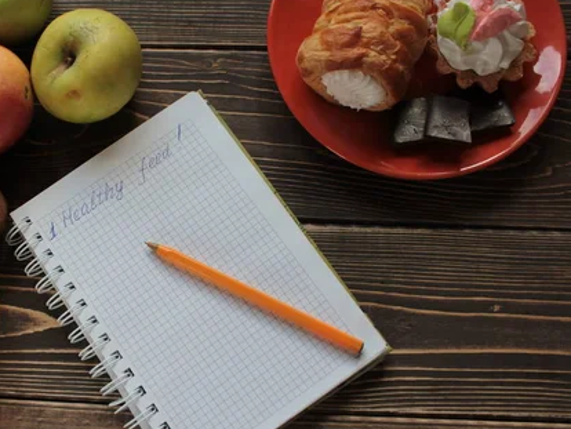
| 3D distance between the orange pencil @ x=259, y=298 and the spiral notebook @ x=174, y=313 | 5.4 cm |
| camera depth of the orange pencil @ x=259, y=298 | 72.2 cm |
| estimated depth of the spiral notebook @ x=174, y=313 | 73.1 cm |
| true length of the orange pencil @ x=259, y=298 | 14.6 cm |
